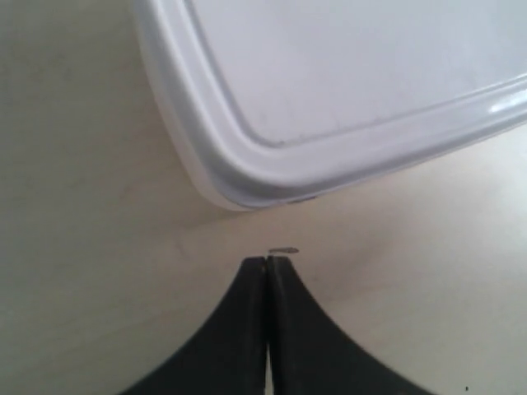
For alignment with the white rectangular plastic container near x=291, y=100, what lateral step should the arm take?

Laterally, the white rectangular plastic container near x=291, y=100 lies away from the gripper tips by 0.008 m to the right.

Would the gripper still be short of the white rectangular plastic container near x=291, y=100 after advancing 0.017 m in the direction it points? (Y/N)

Y

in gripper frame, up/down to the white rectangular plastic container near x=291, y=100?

The tool-frame vertical offset from the gripper line to the white rectangular plastic container near x=291, y=100 comes out to 0.050 m up.

